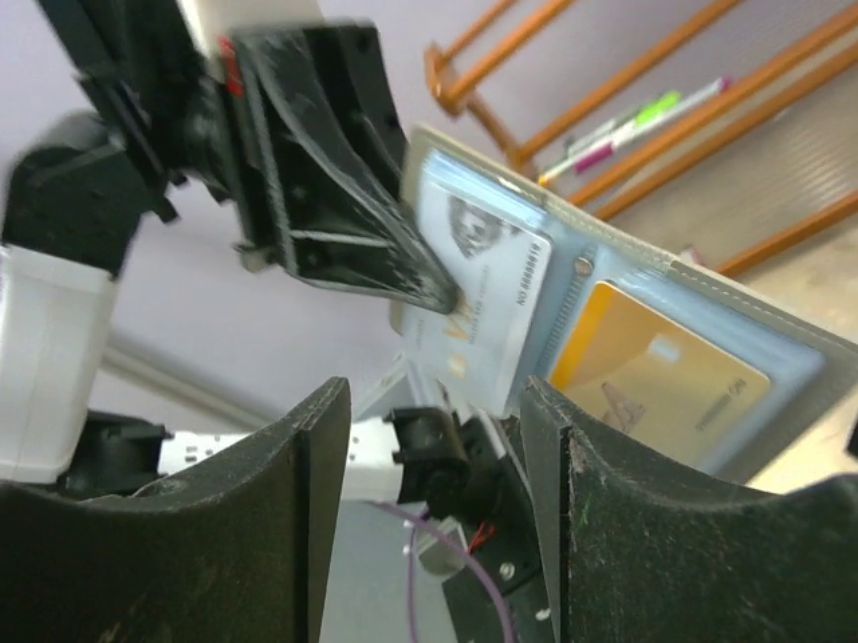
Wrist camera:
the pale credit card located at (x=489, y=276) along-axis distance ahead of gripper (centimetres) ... 5.1
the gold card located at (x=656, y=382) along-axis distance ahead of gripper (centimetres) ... 0.8
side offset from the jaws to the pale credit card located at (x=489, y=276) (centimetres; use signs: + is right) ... +2.0
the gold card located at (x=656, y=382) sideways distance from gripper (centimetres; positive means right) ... +6.9
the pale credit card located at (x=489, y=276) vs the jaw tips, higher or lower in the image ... higher
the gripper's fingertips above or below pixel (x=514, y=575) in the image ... above
